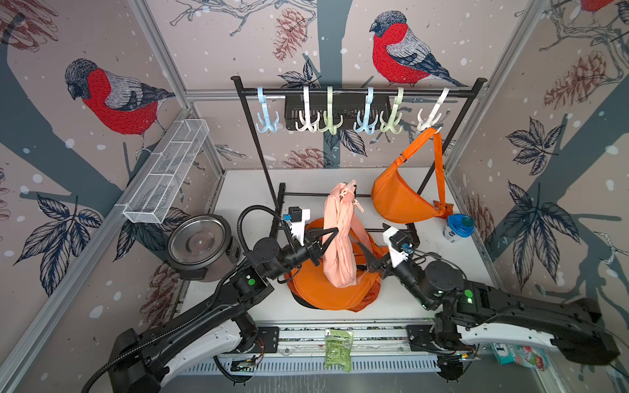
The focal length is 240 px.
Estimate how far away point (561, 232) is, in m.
0.644
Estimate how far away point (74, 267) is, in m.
0.528
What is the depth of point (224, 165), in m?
1.264
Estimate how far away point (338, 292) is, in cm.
74.7
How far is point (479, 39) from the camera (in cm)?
82.9
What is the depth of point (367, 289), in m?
0.770
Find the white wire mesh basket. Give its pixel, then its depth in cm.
(171, 162), 82.6 cm
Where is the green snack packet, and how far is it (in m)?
(338, 343), 0.731 m
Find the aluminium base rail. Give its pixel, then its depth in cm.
(379, 347), 73.5 cm
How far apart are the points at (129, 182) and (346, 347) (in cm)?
81.6
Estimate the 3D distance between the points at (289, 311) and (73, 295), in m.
0.553
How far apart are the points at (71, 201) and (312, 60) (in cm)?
81.6
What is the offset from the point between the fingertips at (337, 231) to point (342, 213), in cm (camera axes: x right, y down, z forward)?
1.4, -4.7, -0.2
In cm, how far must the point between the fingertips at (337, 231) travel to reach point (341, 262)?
8.3
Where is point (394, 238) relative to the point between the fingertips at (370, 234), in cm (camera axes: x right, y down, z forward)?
2.2, -1.6, -12.9
